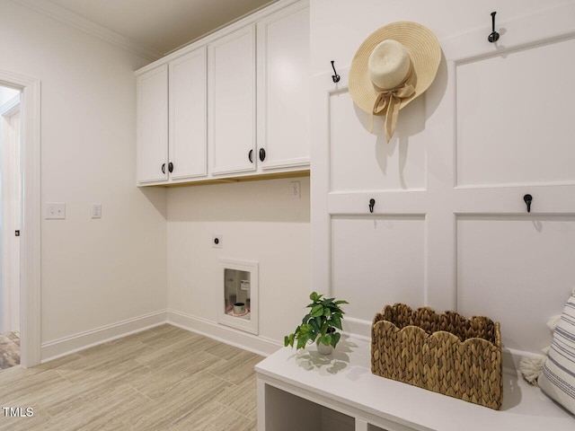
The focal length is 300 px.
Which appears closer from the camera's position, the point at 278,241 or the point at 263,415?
the point at 263,415

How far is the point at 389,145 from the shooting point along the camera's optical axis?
4.11ft

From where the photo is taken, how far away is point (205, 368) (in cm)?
206

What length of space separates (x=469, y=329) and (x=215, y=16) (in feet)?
8.66

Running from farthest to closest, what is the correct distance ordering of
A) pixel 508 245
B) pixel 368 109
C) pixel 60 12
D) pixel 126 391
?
1. pixel 60 12
2. pixel 126 391
3. pixel 368 109
4. pixel 508 245

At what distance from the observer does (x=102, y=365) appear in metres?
2.12

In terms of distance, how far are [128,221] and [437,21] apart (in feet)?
8.73

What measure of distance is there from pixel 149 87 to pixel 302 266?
2054 mm

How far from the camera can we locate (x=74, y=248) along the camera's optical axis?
2.36 meters

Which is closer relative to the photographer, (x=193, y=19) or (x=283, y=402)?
(x=283, y=402)

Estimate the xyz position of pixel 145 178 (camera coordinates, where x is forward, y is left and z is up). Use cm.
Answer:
(268, 128, 34)

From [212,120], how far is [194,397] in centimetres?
181

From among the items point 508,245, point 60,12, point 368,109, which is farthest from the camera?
point 60,12

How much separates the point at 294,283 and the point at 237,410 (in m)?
0.83

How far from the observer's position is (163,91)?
2.50m

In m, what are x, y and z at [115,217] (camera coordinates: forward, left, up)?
(2.60, 1.50, -0.02)

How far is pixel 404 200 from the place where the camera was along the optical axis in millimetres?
1215

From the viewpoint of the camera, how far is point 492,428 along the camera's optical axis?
790 millimetres

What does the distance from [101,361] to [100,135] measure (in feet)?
5.85

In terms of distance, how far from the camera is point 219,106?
2.12 meters

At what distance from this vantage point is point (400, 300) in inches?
48.7

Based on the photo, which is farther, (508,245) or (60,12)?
(60,12)

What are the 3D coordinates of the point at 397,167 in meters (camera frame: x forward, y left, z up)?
(1.24, -0.46, 0.20)
